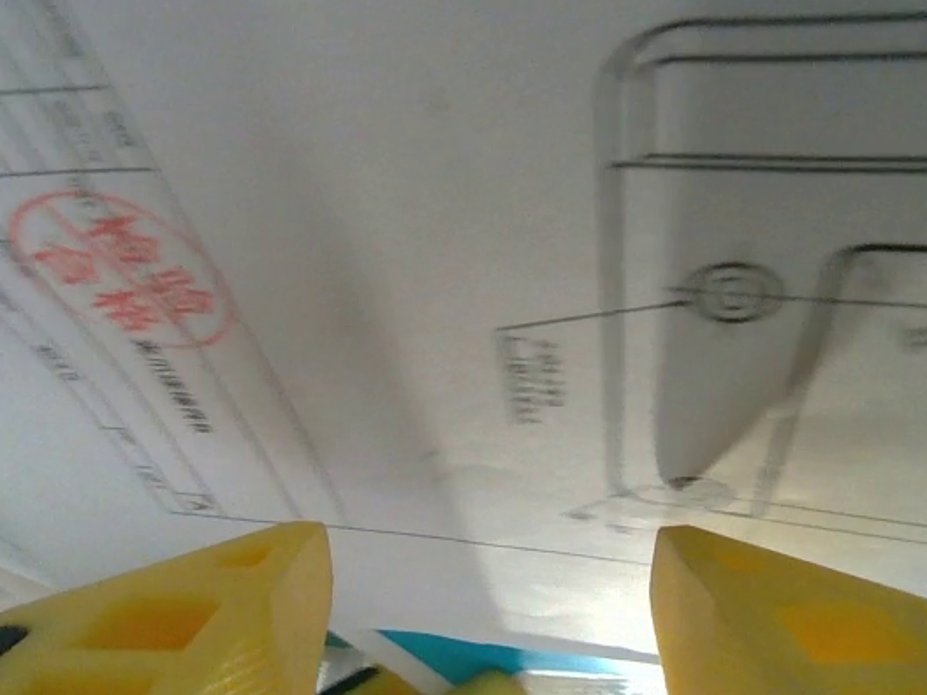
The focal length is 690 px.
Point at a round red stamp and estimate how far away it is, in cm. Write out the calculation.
Position in the image: (116, 263)
Edge pixels: (14, 213), (232, 323)
Apparent size = sqrt((232 - 14)**2 + (323 - 213)**2) = 244 px
Physical size ~ 2.9 cm
Distance = focal length * physical size / apparent size = 690 * 2.9 / 244 = 8.2 cm
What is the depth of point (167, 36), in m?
0.062
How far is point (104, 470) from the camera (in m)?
0.136
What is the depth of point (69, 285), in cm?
9.3
